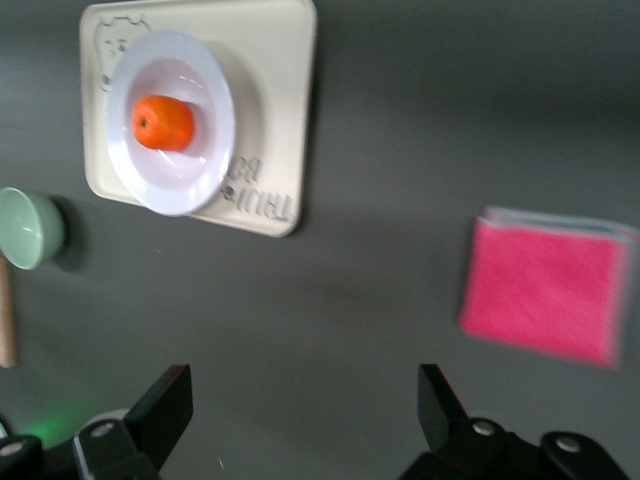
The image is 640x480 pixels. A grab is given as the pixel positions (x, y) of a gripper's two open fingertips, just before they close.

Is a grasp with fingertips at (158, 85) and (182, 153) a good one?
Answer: Yes

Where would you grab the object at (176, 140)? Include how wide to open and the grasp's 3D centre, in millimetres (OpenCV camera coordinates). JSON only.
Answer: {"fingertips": [[160, 90], [163, 156]], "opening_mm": 80, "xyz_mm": [-200, -146, 478]}

